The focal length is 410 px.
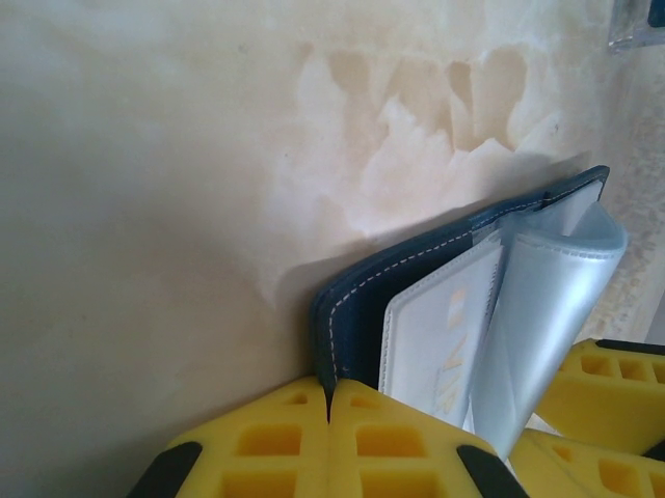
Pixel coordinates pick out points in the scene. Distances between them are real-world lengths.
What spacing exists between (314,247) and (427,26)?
2.00 inches

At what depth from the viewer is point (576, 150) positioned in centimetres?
16.2

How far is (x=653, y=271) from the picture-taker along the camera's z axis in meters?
0.41

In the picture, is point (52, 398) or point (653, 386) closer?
point (52, 398)

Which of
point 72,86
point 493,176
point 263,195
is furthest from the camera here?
point 493,176

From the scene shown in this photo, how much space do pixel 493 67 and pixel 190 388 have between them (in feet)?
0.34

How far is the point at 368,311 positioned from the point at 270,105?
0.150ft

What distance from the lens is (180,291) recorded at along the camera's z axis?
64 mm

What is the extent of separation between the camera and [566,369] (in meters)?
0.16

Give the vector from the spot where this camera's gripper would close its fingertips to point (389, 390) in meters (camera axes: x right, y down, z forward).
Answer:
(0.014, -0.002, 0.001)

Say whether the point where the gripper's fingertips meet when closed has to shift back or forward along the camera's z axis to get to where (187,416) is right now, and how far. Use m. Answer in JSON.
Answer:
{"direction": "back", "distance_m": 0.022}

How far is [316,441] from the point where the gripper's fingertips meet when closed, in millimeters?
29

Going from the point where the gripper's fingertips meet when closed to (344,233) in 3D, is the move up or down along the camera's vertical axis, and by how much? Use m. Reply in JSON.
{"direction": "up", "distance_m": 0.038}

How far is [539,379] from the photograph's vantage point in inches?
5.03

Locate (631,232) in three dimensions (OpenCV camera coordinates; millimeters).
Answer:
(214, -14, 282)

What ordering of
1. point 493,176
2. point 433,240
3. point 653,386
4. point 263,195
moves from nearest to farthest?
point 263,195 < point 433,240 < point 493,176 < point 653,386

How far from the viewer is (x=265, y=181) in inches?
2.67

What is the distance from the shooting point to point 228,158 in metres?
0.06

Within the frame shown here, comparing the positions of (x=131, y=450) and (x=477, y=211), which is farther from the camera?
(x=477, y=211)

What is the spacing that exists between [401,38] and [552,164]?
0.322 ft

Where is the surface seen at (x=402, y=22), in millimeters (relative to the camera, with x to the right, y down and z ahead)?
(15, -44, 78)

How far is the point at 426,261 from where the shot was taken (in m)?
0.10

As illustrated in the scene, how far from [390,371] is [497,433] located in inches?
2.72

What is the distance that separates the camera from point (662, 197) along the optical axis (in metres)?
0.32

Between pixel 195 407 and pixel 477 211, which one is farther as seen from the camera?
pixel 477 211

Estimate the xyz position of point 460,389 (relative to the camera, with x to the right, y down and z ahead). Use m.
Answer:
(0.043, 0.043, 0.128)

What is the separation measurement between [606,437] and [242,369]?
16.3 cm
